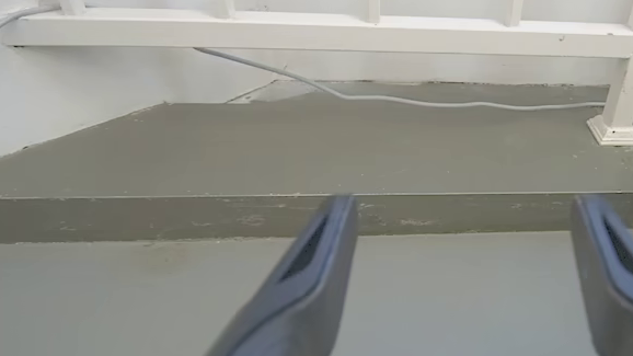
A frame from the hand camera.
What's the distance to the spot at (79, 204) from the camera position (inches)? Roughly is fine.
Around 29 inches.
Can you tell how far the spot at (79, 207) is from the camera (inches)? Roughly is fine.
Around 30 inches.
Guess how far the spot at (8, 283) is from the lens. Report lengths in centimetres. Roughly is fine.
Around 74 centimetres.
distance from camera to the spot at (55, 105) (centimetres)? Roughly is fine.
Around 83 centimetres.
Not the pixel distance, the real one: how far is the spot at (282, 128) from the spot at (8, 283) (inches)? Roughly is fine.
Around 15 inches.
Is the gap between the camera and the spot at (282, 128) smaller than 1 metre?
Yes.
